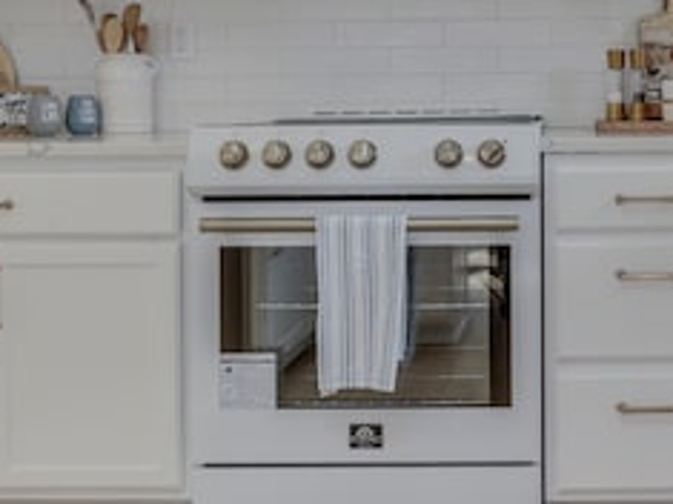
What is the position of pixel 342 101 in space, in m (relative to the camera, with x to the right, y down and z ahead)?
(0.02, -0.42, 3.04)

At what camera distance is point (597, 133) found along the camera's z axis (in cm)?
259

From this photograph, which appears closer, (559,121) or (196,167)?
(196,167)

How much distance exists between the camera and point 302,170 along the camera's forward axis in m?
2.42

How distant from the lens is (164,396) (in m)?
2.60

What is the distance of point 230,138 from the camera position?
8.00 ft

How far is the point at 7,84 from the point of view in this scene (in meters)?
3.21

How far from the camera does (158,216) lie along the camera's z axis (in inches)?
100

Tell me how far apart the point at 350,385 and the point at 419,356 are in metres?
0.16

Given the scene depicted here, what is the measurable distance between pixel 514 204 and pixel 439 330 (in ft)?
1.07

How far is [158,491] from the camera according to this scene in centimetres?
263

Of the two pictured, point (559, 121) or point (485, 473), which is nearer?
point (485, 473)

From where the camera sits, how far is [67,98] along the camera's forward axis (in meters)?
3.14

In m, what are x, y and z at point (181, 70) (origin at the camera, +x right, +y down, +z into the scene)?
(-0.43, -0.52, 3.13)

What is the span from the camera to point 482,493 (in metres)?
2.45

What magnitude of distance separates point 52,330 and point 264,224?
0.55m

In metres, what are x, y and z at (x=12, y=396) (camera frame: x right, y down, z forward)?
(-0.70, 0.31, 2.66)

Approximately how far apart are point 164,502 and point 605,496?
1.01m

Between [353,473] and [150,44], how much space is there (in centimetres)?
137

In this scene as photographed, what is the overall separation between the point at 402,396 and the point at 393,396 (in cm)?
2
